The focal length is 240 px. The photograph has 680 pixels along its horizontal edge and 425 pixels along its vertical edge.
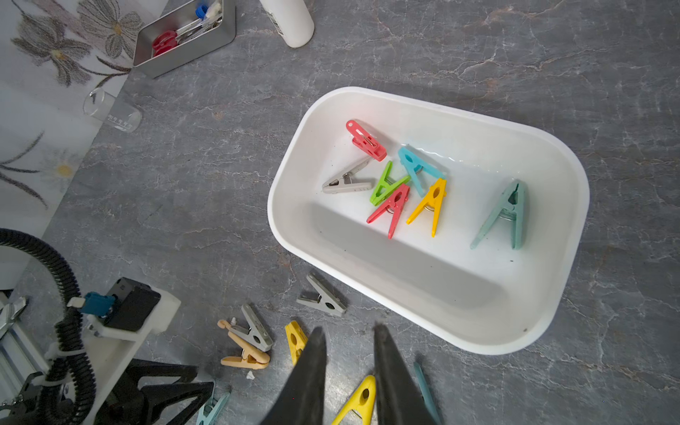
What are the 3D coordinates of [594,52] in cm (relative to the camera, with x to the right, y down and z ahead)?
(25.4, -14.6, 24.3)

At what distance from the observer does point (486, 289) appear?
22.1 centimetres

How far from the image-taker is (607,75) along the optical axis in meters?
0.234

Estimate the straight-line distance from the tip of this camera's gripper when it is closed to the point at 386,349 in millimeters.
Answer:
19

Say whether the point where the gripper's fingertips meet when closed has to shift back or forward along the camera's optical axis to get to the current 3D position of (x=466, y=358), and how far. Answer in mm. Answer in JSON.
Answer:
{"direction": "forward", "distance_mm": 121}

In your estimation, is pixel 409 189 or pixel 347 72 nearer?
pixel 409 189

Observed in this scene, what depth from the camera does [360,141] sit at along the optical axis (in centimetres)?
26.7

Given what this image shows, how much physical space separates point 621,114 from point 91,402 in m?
0.495

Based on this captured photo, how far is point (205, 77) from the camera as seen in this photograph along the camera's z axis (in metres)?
0.419

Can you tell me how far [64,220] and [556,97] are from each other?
779 mm

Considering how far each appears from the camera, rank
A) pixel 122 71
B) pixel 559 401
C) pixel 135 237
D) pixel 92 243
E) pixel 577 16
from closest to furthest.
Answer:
pixel 559 401 → pixel 577 16 → pixel 135 237 → pixel 92 243 → pixel 122 71

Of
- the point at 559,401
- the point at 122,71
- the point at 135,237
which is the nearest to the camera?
the point at 559,401

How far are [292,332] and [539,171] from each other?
0.901ft

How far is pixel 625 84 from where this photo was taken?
0.749ft

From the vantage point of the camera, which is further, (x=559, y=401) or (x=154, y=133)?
(x=154, y=133)

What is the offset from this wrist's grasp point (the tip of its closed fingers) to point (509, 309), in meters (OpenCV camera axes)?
(0.141, 0.032, 0.111)

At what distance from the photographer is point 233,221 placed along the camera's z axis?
33.0 centimetres

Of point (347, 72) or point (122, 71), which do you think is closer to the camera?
point (347, 72)

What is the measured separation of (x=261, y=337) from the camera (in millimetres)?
268

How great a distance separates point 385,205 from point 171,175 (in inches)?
13.92

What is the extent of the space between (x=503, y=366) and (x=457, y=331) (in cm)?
7.4

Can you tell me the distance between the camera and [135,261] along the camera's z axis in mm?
369

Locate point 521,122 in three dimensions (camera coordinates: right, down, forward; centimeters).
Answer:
(18.3, -8.1, 24.8)

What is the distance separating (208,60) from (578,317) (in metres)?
0.595

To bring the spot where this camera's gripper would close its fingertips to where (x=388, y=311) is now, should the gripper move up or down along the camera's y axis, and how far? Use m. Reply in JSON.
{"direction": "down", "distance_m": 0.049}

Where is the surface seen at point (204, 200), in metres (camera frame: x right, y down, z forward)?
(-0.206, -0.009, 0.354)

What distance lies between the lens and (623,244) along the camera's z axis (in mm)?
202
